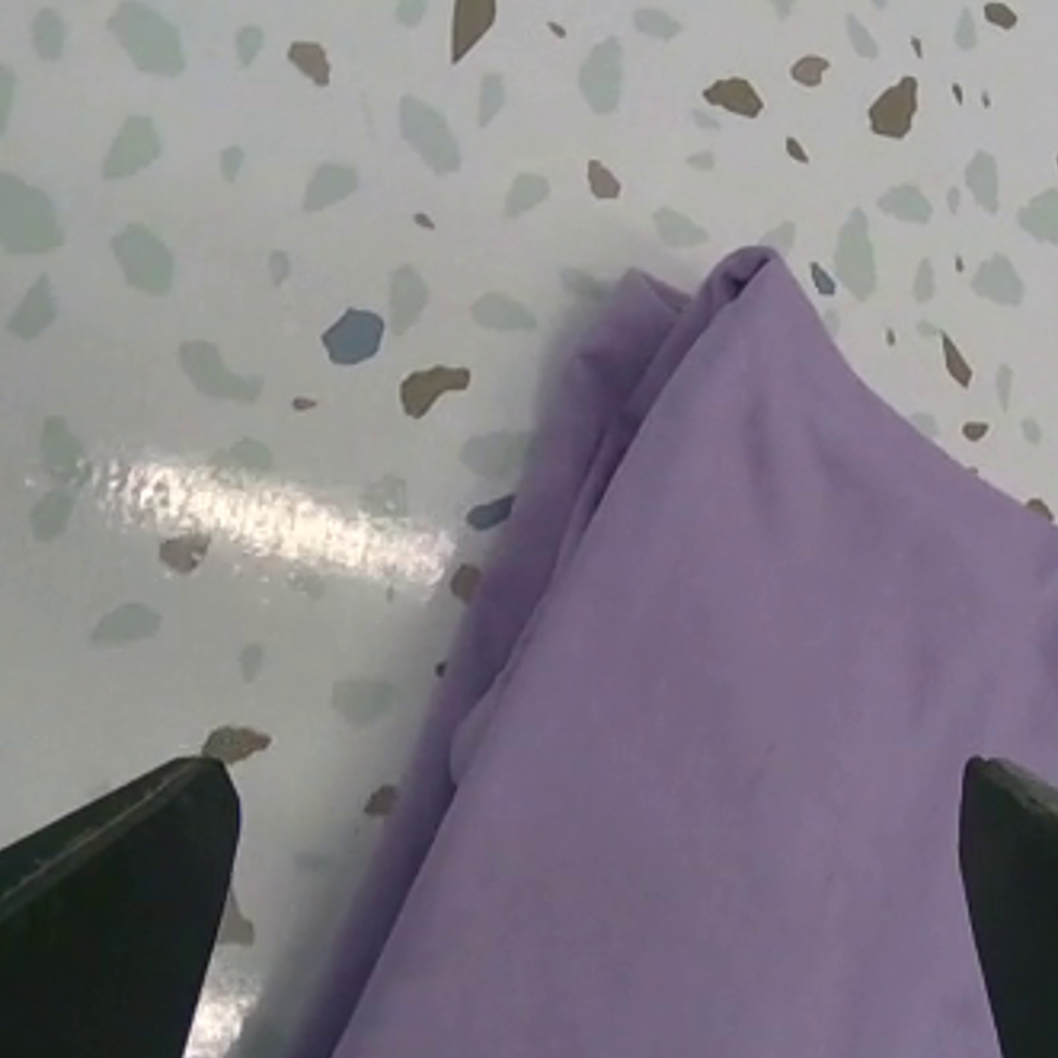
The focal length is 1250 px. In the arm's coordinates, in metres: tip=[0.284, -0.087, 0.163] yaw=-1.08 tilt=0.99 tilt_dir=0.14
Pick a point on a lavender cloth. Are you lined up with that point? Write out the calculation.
Lavender cloth: pixel (650, 1024)
Going straight down, the gripper lands at: (300, 723)
Gap right in the image: about 0.075 m
Gap up in the image: about -0.070 m
Image right, in the arm's axes = (cos(yaw), sin(yaw)) = (cos(-1.08), sin(-1.08)) = (0.471, -0.882)
Image up, in the arm's axes = (-sin(yaw), cos(yaw)) = (0.882, 0.471)
Move = gap right * image right + gap up * image up = 0.075 * (0.471, -0.882) + (-0.070) * (0.882, 0.471) = (-0.026, -0.099) m
Target = tip + move = (0.284, -0.087) + (-0.026, -0.099) = (0.258, -0.186) m
Length of the move = sqrt((-0.026)^2 + (-0.099)^2) = 0.102 m
Lined up (within 0.02 m)? 0.102 >= 0.02, so no
